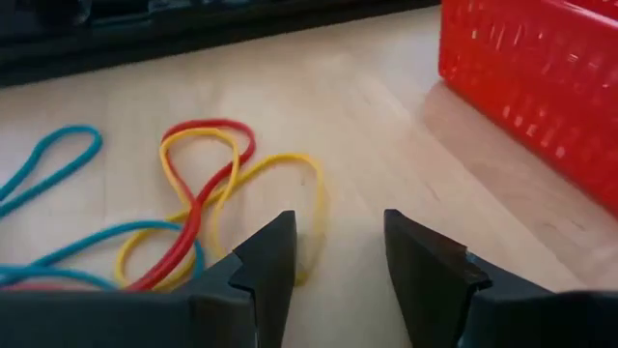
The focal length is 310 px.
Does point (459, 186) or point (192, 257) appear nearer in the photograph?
point (192, 257)

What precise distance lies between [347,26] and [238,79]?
0.100m

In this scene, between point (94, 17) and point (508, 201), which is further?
point (94, 17)

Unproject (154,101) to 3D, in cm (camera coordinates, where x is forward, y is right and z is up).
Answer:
(17.0, -8.6, 4.2)

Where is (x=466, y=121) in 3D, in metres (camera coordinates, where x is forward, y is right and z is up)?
(0.159, 0.079, 0.029)

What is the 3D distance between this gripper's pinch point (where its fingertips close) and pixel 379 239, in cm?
1.6

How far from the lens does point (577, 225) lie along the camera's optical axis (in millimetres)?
120

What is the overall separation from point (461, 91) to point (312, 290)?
5.41 inches

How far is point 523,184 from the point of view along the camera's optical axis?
5.23 inches

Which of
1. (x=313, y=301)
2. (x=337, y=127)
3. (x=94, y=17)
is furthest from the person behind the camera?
(x=94, y=17)

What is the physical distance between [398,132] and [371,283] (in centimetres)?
8.0

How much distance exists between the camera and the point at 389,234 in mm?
98

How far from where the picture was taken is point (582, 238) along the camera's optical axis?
116 millimetres

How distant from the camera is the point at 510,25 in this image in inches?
5.13

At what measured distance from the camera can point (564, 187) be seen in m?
0.132

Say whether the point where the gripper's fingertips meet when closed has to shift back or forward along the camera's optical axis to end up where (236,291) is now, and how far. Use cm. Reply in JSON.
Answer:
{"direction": "back", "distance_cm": 5.4}

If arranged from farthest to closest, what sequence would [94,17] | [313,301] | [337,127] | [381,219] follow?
[94,17], [337,127], [381,219], [313,301]

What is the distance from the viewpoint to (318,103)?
16.9 centimetres

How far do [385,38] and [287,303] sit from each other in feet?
0.639

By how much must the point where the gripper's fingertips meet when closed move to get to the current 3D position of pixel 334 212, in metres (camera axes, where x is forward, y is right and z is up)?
(0.014, -0.001, 0.005)

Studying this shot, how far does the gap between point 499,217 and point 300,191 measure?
0.079 meters

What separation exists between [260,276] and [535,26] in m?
0.138

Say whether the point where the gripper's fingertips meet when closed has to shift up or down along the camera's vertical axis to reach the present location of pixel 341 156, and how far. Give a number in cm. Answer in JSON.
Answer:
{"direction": "up", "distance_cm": 2.9}

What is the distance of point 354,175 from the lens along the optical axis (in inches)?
5.34

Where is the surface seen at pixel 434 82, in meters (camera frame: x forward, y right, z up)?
(0.182, 0.072, 0.055)

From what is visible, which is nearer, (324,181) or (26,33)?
(324,181)

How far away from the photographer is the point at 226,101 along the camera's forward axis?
0.169 metres
